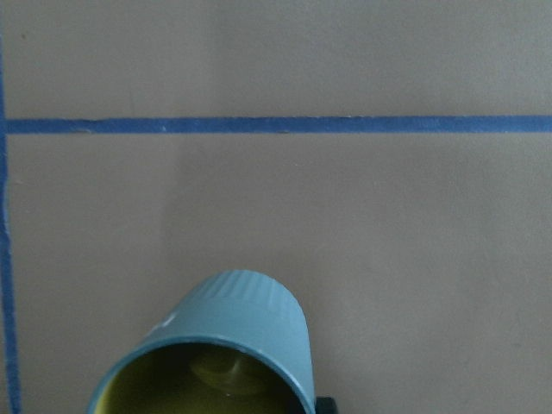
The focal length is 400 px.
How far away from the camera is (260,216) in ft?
0.848

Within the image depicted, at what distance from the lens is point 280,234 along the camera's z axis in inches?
10.18

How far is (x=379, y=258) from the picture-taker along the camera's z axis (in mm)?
256

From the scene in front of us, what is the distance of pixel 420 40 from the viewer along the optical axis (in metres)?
0.242

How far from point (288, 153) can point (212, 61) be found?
0.246ft

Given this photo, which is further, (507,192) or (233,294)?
(507,192)

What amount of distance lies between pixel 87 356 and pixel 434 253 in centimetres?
24.4

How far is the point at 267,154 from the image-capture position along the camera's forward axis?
0.835ft

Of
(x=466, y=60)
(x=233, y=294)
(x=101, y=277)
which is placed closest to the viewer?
(x=233, y=294)

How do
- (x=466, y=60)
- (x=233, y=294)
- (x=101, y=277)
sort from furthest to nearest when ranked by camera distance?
(x=101, y=277) → (x=466, y=60) → (x=233, y=294)

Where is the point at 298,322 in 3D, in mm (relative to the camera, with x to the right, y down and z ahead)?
(11, 59, 201)

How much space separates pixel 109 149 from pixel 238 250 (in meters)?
0.107

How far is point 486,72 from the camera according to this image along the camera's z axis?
241 millimetres

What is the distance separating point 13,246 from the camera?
27.2 cm

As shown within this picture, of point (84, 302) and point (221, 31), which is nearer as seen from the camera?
point (221, 31)

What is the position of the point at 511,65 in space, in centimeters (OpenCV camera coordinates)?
(14.1, -8.5, 24.0)

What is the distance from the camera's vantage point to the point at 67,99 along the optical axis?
260mm

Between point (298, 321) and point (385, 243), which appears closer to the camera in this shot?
point (298, 321)

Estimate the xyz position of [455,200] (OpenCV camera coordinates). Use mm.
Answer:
(112, -3, 249)

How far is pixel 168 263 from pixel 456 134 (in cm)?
20.1

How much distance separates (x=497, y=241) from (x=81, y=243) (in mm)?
270

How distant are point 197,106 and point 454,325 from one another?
0.712 ft

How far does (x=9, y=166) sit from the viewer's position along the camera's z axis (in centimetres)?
26.7
